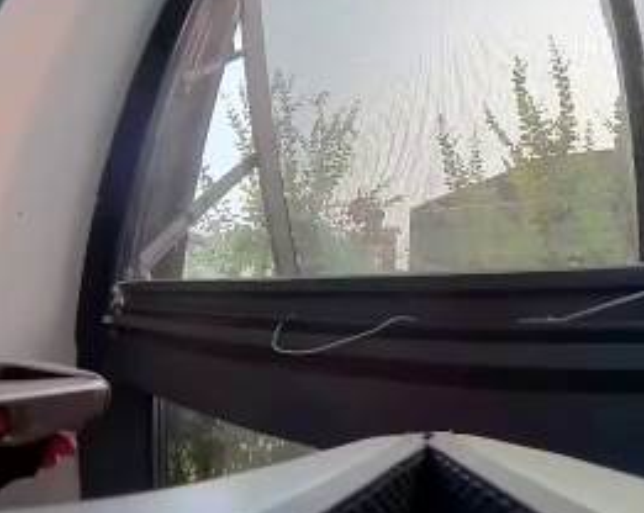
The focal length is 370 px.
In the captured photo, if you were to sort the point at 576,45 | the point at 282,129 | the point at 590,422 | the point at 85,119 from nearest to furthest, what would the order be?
the point at 590,422 → the point at 576,45 → the point at 85,119 → the point at 282,129

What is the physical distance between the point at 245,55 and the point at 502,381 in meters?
0.766

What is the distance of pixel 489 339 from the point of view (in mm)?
208

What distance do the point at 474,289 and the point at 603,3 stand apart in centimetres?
48.4

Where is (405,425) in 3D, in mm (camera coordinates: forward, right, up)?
(242, 53, -117)

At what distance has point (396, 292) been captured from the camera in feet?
0.829

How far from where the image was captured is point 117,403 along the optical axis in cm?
54.3

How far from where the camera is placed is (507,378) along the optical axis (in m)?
0.201

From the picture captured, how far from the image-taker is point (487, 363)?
0.206 metres

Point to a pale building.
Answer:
(494,213)

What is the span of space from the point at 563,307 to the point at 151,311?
445 mm

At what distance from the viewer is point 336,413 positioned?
0.916 feet

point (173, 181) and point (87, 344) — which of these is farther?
point (173, 181)

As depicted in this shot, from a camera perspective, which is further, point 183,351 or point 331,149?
point 331,149

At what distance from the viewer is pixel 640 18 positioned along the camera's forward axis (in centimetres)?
30.5

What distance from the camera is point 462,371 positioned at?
0.217 metres

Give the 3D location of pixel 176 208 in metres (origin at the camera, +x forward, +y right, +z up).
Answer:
(0.638, -0.244, 0.079)

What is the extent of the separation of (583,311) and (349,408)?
7.06 inches
